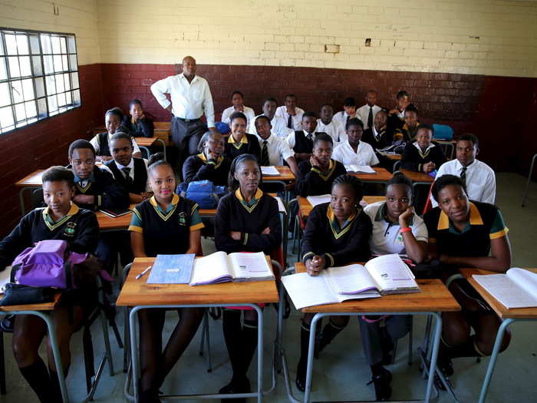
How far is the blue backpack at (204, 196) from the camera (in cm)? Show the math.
Endpoints: (178, 185), (219, 200)
Real span ≈ 31.7 cm
Apparent span = √((219 − 178)² + (200 − 185)²) = 44 px
Focal length ≈ 420 px
Depth = focal length × real span / apparent span = 420 × 31.7 / 44 = 302.6 cm
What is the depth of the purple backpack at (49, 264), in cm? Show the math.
Endpoints: (15, 258), (83, 262)
Real span ≈ 30.0 cm
Apparent span = √((83 − 15)² + (262 − 258)²) = 68 px
Depth = focal length × real span / apparent span = 420 × 30.0 / 68 = 185.3 cm
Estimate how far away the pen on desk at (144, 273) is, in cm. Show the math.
Endpoints: (135, 279), (152, 266)
Real span ≈ 10.3 cm
Apparent span = √((152 − 135)² + (279 − 266)²) = 21 px
Depth = focal length × real span / apparent span = 420 × 10.3 / 21 = 206.0 cm
